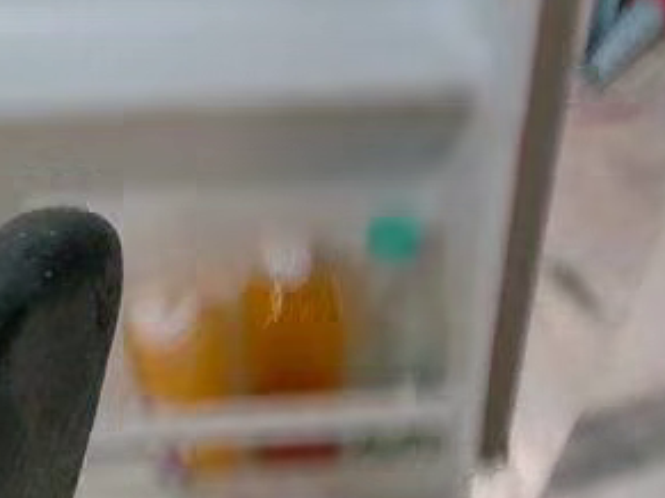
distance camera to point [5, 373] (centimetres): 7
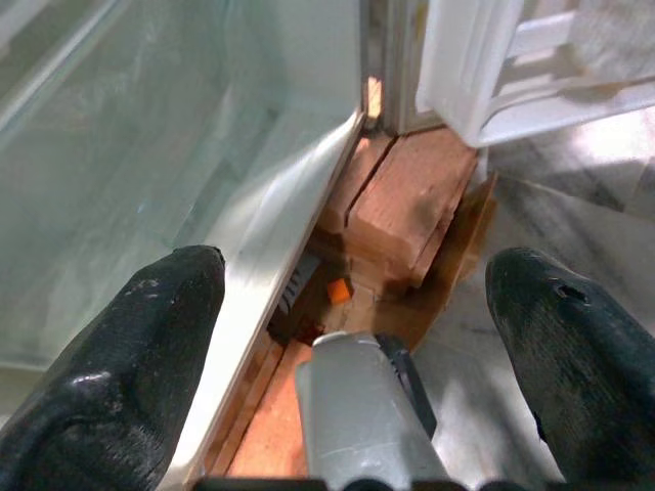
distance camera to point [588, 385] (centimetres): 6
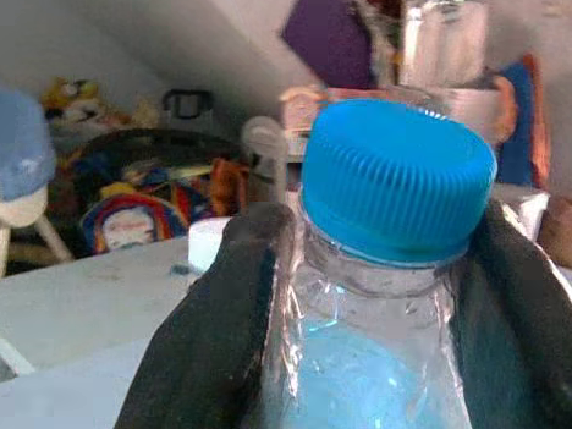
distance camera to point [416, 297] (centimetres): 8
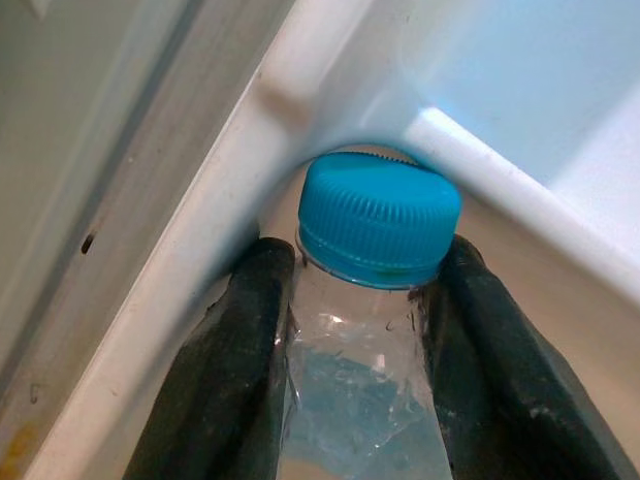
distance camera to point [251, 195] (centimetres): 7
